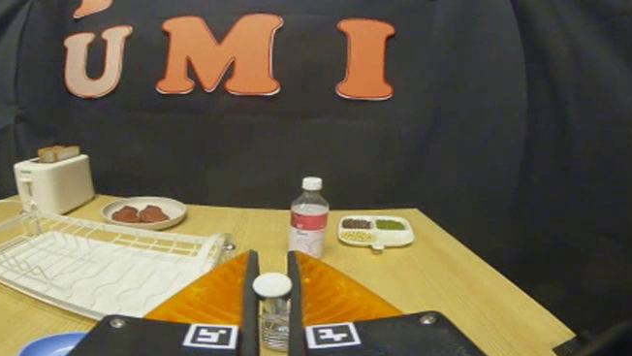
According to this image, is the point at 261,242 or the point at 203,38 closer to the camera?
the point at 261,242

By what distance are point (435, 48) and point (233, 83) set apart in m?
0.617

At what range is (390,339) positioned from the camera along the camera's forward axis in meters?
0.072

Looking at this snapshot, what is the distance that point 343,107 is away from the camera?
85.4cm

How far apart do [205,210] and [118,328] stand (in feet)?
2.427

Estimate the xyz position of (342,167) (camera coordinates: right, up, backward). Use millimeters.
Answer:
(75, 33, -887)

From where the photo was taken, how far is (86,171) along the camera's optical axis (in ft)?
2.182

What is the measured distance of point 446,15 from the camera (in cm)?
81.3

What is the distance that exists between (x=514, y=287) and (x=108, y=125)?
1152 millimetres

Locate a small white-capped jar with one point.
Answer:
(272, 311)

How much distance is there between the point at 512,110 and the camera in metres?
0.859

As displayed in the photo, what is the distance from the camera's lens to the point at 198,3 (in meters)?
0.769

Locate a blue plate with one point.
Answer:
(49, 355)

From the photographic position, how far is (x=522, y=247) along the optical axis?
92.4 cm

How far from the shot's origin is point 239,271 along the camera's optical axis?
4.98 inches

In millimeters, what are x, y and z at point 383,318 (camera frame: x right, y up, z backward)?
(21, -47, -83)

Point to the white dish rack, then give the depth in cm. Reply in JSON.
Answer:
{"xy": [85, 260], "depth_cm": 41.9}

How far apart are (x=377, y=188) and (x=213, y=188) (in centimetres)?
47.2

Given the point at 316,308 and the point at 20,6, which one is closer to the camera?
the point at 316,308

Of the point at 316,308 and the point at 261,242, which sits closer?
the point at 316,308
